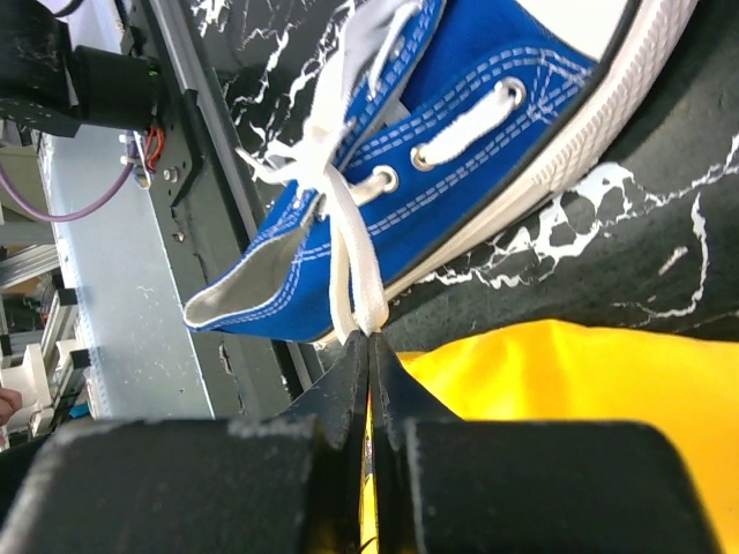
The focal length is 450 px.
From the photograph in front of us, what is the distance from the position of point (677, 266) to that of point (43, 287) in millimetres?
2911

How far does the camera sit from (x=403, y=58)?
0.513ft

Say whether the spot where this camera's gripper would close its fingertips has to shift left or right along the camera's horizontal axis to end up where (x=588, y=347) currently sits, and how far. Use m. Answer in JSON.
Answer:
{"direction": "right", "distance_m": 0.073}

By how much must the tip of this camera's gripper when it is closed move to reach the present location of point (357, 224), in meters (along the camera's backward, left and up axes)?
(0.002, 0.004, 0.038)

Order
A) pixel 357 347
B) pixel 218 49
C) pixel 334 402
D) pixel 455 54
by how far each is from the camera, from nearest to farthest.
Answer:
pixel 334 402 < pixel 357 347 < pixel 455 54 < pixel 218 49

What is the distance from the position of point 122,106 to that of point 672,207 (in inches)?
15.85

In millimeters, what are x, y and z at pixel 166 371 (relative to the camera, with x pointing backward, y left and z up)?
(-470, 217, -93)

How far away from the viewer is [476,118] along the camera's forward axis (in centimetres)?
14.1

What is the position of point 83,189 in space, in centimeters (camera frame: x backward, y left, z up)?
(-64.2, 41.6, 13.2)

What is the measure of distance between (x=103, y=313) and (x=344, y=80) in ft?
1.98

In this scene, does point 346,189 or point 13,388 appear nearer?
point 346,189

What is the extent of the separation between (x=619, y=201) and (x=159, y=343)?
0.46m

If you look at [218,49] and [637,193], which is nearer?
[637,193]

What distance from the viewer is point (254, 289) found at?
0.22m

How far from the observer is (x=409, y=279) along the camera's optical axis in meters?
0.20

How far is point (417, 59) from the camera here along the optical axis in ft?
0.50

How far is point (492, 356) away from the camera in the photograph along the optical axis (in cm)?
17.1

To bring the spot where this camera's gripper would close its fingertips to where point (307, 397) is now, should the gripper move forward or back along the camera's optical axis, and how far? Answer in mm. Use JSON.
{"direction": "back", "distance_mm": 58}

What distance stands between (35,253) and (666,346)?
2.62 meters

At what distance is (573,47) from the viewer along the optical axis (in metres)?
0.13

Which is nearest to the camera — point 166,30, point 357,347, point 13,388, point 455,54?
point 357,347

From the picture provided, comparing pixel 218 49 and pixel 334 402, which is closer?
pixel 334 402

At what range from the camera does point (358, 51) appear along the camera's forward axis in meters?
0.16

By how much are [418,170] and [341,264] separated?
1.66 inches

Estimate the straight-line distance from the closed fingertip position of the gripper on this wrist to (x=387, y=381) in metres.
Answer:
0.05

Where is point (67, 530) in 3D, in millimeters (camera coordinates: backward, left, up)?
(-29, 20, -16)

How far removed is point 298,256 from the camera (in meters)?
0.19
